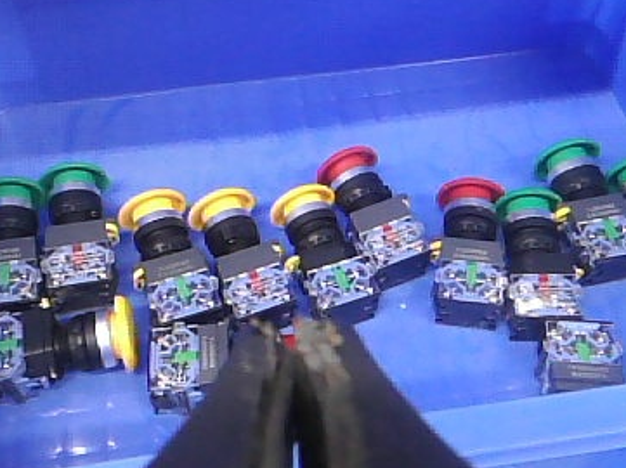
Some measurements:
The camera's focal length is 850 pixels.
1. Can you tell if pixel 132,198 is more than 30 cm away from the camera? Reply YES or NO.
YES
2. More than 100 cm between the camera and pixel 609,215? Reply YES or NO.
NO
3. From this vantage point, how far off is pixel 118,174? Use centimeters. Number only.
50.7
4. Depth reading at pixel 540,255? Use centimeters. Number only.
44.6
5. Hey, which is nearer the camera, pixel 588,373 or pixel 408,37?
pixel 588,373
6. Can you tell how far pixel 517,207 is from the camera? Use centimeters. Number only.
46.7
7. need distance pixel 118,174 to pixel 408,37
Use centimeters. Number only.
20.3
